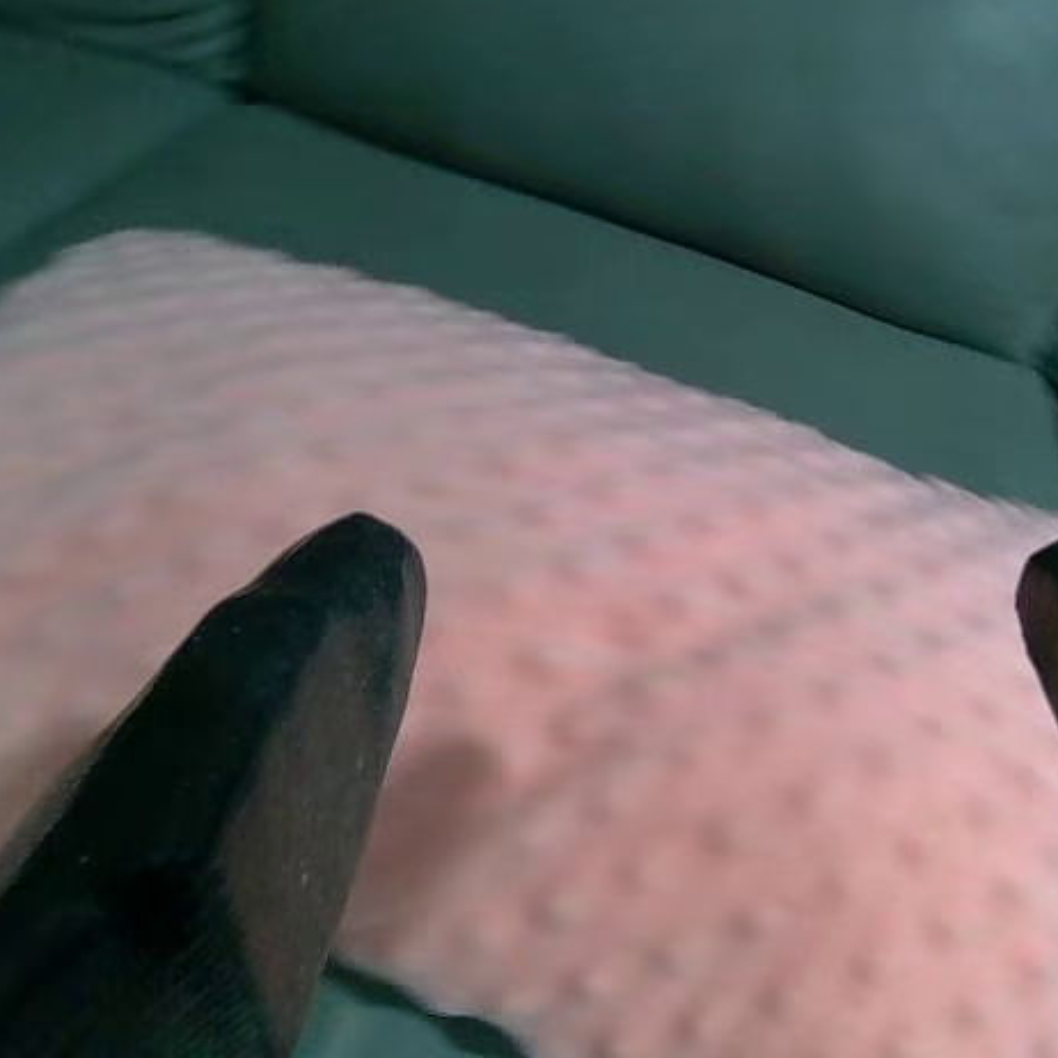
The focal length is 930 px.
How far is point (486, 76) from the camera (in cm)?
51.8
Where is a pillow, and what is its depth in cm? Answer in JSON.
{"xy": [605, 624], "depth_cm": 22.7}
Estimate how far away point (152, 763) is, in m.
0.06
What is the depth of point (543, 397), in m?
0.28
